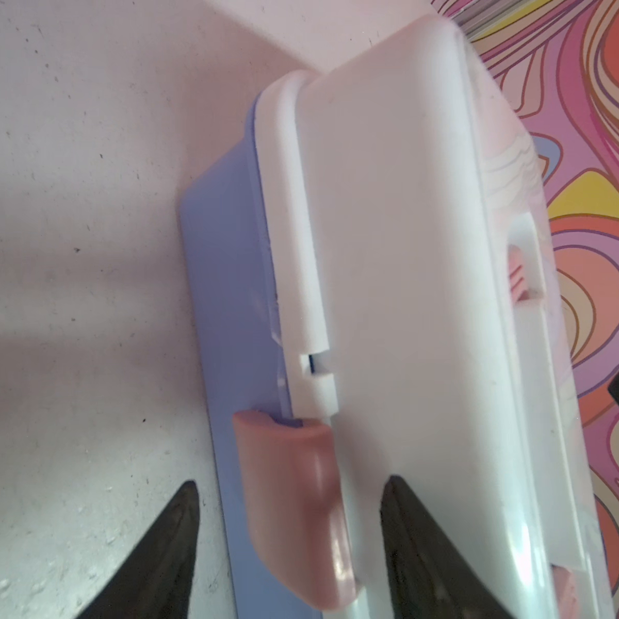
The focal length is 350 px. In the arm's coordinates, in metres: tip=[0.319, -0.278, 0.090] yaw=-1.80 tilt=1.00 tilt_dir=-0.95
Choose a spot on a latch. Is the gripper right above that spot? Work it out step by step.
Latch: pixel (294, 498)
Where the gripper would land: (280, 501)
Offset right in the image ≈ 0.005 m
Offset up in the image ≈ 0.000 m
Image right, in the arm's axes = (cos(yaw), sin(yaw)) = (cos(-1.80), sin(-1.80)) = (-0.227, -0.974)
Image up, in the arm's axes = (-sin(yaw), cos(yaw)) = (0.974, -0.227)
Move = offset right × image right + offset up × image up = 0.005 × (-0.227, -0.974) + 0.000 × (0.974, -0.227) = (-0.001, -0.005) m
New position = tip + move = (0.319, -0.278) + (-0.001, -0.005) = (0.318, -0.283) m
Length of the move = √((-0.001)² + (-0.005)²) = 0.005 m
Lined up (within 0.02 m)? 0.005 < 0.02, so yes
